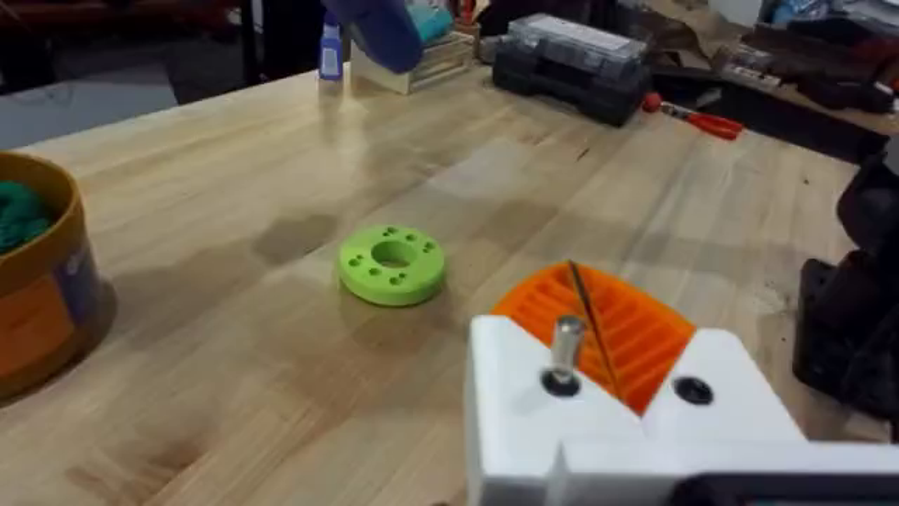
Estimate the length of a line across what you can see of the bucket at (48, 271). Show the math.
Physical span ≈ 13.1 cm
Edges: (49, 162), (49, 375)
Apparent span = 375 - 162 = 213 px
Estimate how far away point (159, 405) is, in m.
0.31
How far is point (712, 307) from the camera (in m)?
0.47
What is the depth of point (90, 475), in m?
0.27
